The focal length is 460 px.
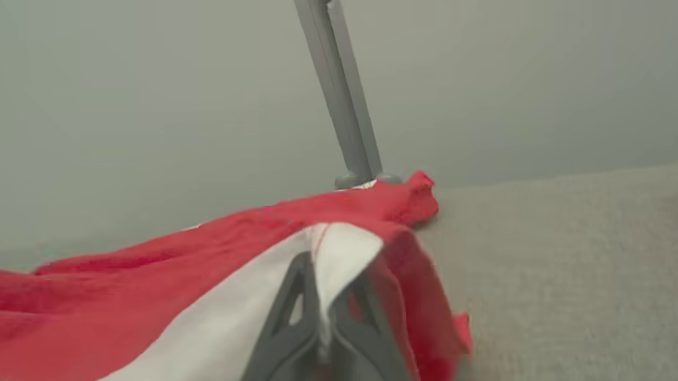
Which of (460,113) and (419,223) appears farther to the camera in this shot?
(460,113)

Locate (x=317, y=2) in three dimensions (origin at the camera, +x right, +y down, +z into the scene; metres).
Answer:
(-0.028, -0.236, 0.588)

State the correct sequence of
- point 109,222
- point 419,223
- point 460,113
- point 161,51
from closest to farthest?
point 419,223
point 460,113
point 161,51
point 109,222

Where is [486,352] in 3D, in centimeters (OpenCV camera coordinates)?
(6.2, 6.8, 19.0)

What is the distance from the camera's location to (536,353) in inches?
7.28

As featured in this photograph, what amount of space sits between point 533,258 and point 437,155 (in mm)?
412

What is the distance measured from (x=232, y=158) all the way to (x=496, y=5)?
0.438 meters

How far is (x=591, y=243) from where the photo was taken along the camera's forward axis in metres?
0.240

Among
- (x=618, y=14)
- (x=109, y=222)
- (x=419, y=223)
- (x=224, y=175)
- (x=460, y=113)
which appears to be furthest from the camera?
(x=109, y=222)

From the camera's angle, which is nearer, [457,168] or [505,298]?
[505,298]

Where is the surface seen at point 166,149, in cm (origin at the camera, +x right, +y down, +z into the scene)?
(-29.3, -6.9, 76.5)

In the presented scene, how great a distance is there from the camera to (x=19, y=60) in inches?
28.96

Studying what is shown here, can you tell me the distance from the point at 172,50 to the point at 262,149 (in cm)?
19.3

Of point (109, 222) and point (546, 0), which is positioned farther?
point (109, 222)

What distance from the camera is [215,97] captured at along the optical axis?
0.692 m

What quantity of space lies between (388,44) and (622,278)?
43.4 centimetres

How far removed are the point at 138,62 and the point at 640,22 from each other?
25.52 inches

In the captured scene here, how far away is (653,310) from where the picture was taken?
0.625 feet

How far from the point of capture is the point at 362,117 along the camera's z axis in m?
0.642

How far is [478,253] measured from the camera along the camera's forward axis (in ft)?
0.837

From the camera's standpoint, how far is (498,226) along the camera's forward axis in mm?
276

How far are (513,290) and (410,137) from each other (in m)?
0.431

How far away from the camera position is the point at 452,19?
545 millimetres
